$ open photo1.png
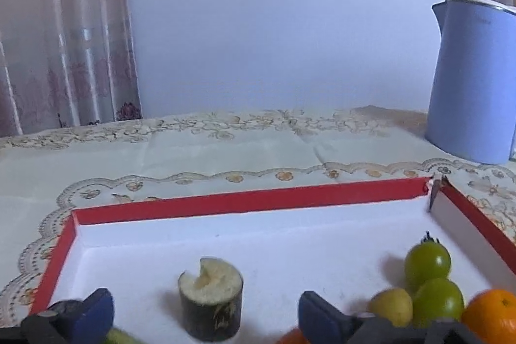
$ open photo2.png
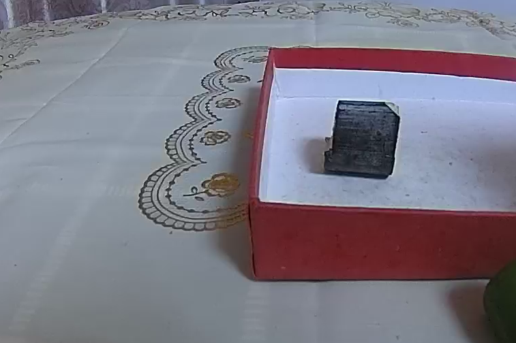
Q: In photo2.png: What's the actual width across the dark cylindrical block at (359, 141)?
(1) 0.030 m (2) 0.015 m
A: 1
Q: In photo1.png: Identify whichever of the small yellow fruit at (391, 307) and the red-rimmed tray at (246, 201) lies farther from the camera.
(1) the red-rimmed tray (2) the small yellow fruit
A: 1
